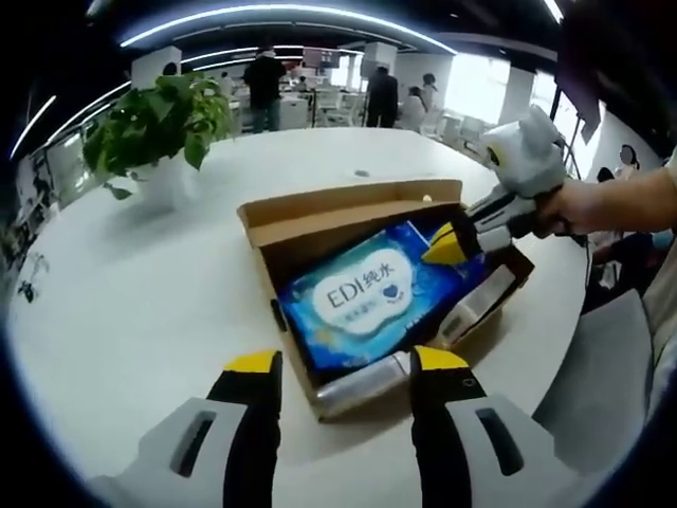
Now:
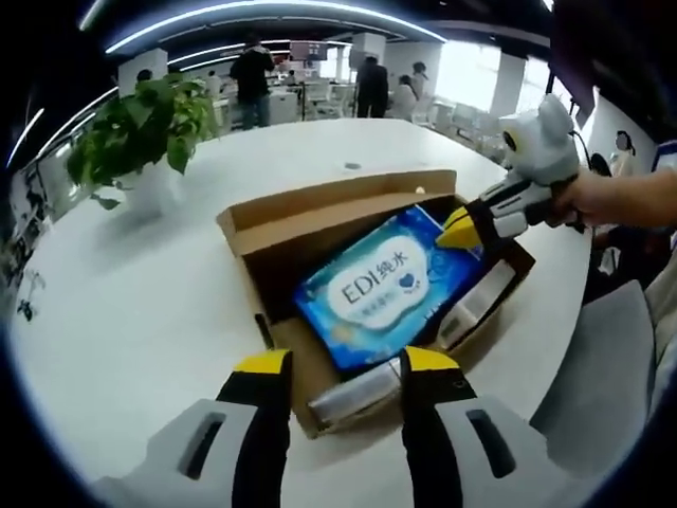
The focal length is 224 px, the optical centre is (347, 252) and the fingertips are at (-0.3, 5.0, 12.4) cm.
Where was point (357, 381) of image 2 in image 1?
[360, 374]
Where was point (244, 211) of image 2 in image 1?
[258, 209]
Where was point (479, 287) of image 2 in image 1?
[480, 288]
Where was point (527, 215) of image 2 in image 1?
[511, 228]
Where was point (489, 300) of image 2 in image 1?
[489, 300]
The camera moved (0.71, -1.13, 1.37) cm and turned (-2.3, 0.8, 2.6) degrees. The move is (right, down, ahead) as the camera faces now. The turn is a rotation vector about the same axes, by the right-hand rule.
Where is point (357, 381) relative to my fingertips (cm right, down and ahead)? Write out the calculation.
In image 1: (360, 374)
Lens distortion: too large to triangulate
Depth by eye: about 16.6 cm
Right of the camera: about 0.8 cm
Down from the camera: about 10.9 cm
From the fingertips = (right, down, depth) - fingertips = (0.8, 10.9, 16.6) - (-0.3, 5.0, 12.4) = (1.1, 5.9, 4.2) cm
Between the fingers? no
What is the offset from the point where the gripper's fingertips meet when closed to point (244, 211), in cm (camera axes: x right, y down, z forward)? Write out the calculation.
In image 1: (258, 209)
Lens distortion: small
Corrected for the turn = (258, 209) rotated by (2.3, -0.8, -2.6) degrees = (252, 204)
Shift in x = 252 - 244 = 8 px, too small to triangulate
Depth by eye: about 30.7 cm
Right of the camera: about -15.3 cm
Down from the camera: about -6.1 cm
From the fingertips = (right, down, depth) - fingertips = (-15.3, -6.1, 30.7) - (-0.3, 5.0, 12.4) = (-15.0, -11.1, 18.3) cm
Between the fingers? no
